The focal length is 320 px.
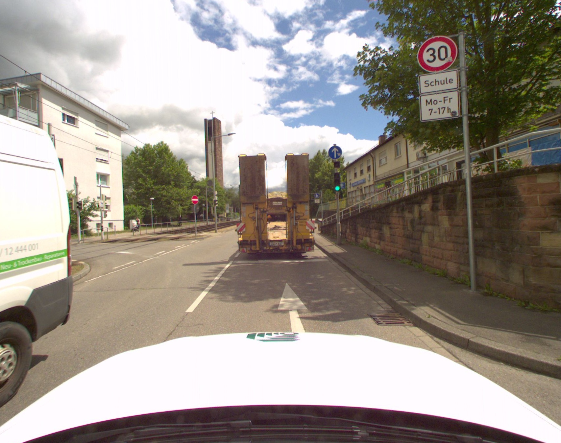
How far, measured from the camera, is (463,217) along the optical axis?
571 centimetres

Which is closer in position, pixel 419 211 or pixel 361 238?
pixel 419 211

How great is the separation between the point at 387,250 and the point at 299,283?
377cm

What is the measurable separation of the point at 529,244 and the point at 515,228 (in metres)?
0.28

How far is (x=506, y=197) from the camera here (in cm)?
474

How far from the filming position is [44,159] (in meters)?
3.12

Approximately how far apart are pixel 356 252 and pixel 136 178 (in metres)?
47.0

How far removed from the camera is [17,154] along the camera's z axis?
109 inches

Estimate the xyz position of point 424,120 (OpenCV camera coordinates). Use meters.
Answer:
(2.42, -1.69, 5.44)

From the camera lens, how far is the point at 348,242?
1421 cm

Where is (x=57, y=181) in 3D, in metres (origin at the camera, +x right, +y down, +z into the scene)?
(-2.37, -0.42, 3.28)

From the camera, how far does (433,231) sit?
681 centimetres

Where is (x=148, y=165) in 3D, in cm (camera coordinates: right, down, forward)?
(-1976, -827, 4644)

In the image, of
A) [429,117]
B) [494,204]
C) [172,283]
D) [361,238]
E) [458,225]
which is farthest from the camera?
[361,238]

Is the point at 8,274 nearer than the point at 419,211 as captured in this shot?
Yes

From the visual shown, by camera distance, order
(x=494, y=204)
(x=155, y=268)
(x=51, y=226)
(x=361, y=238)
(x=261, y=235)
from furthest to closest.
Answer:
(x=361, y=238)
(x=261, y=235)
(x=155, y=268)
(x=494, y=204)
(x=51, y=226)

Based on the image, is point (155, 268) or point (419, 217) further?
point (155, 268)

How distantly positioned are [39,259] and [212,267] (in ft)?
20.8

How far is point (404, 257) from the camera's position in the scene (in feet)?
27.3

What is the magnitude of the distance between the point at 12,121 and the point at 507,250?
6.23 m

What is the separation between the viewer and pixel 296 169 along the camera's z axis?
402 inches

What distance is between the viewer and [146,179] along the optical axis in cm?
4609

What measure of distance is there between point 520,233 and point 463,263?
1.46m
